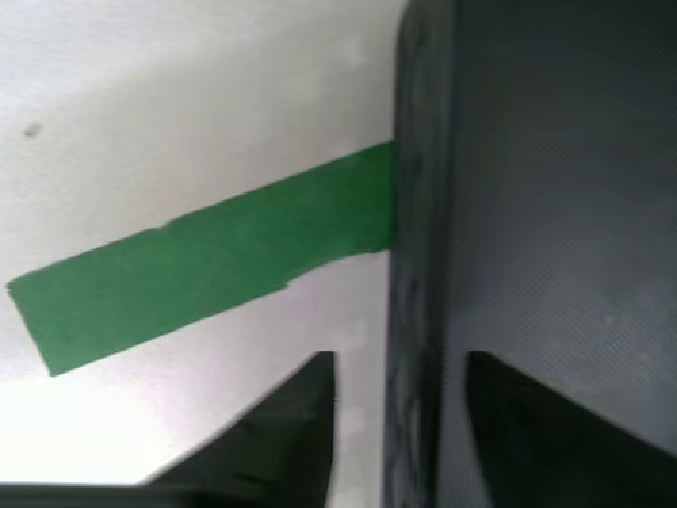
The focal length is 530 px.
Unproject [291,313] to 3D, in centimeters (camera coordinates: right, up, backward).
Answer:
(-1.2, -1.6, -14.2)

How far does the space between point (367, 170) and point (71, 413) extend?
0.10 m

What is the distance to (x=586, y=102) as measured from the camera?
0.457 feet

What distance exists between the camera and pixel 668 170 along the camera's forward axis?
0.14 metres

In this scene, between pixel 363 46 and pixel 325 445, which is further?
pixel 363 46

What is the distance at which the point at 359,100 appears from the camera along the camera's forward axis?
139mm

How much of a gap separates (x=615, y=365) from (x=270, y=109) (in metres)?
0.12

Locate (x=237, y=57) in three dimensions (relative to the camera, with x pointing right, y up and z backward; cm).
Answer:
(-2.5, 4.8, -13.4)

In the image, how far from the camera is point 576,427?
68 mm

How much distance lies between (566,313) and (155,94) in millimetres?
122

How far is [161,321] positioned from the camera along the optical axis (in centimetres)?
13.8

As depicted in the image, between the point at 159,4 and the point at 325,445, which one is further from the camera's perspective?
the point at 159,4

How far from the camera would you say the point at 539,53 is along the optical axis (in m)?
0.14

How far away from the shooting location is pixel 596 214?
0.467ft

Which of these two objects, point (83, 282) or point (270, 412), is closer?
point (270, 412)

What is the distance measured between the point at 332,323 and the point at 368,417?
0.098ft

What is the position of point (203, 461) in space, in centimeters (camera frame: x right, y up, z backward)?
(-1.6, -2.4, -6.0)

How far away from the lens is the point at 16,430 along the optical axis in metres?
0.14

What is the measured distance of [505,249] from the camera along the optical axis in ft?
0.46

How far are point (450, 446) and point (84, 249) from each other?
10.8 cm

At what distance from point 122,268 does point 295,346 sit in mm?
49
